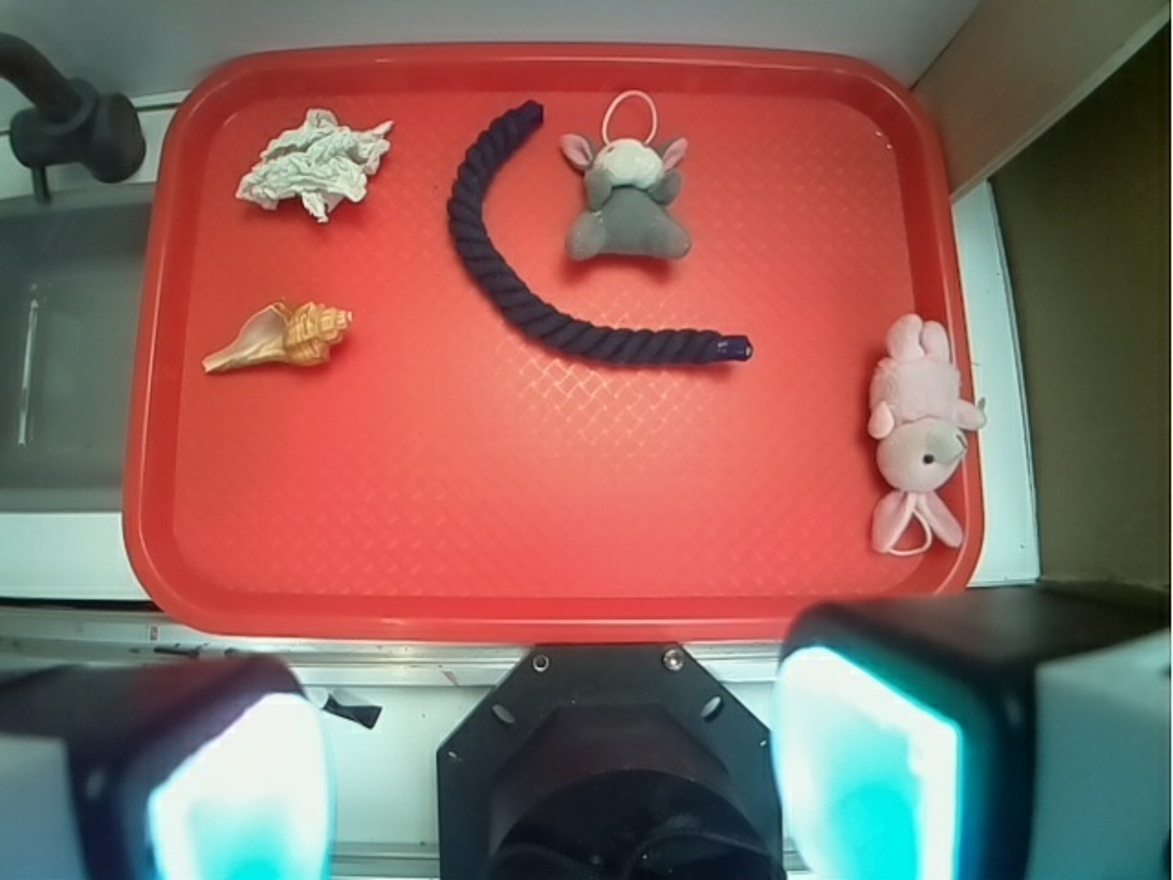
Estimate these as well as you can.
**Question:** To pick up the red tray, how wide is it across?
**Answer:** roughly 40.9 cm

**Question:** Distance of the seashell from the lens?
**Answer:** roughly 27.3 cm

